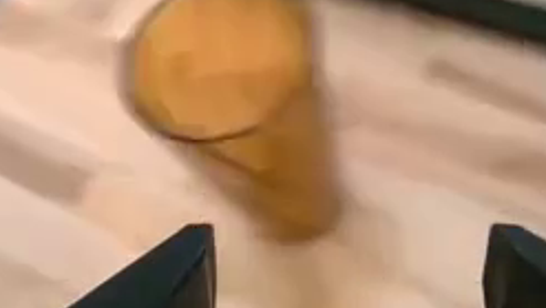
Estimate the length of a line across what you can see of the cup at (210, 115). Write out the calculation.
Real size ≈ 7.7 cm
Edges: (149, 126), (321, 96)
Size in pixels = √((321 − 149)² + (126 − 96)²) = 175 px
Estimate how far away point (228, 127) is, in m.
0.351
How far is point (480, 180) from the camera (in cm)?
42.9
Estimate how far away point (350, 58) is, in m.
0.495
